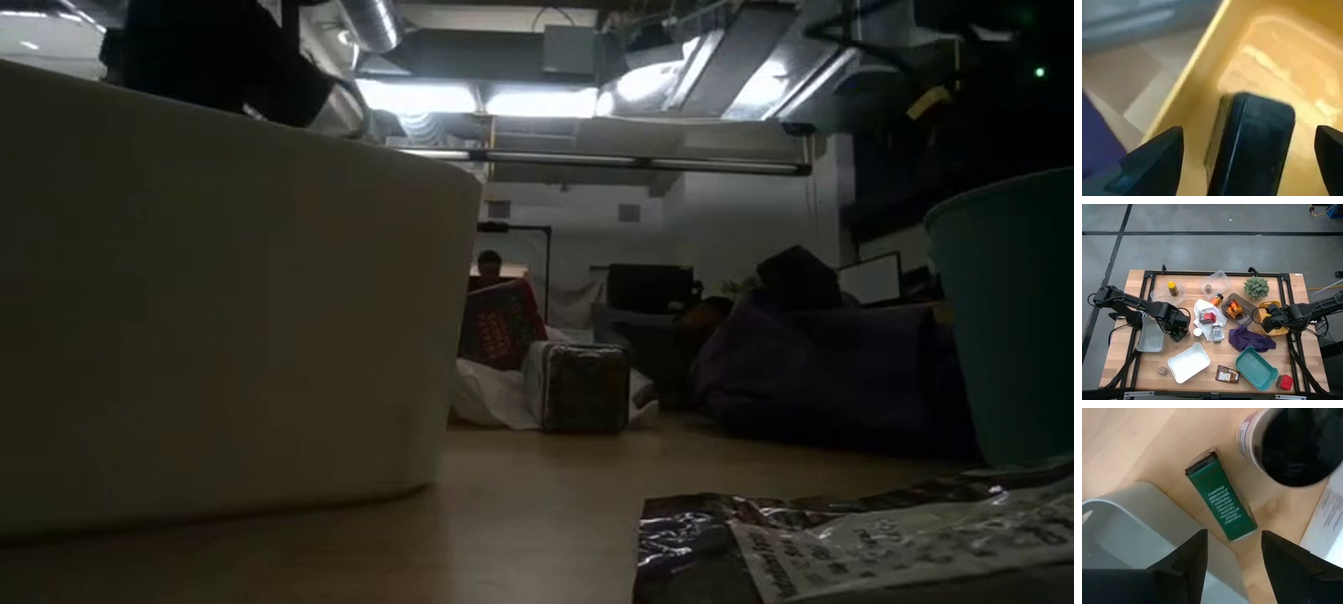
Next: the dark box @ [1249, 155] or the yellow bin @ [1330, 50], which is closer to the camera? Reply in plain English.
The dark box sits closer.
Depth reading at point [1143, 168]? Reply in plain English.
It's about 7.1 cm away.
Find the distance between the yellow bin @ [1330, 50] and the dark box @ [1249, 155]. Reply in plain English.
They're about 13.0 cm apart.
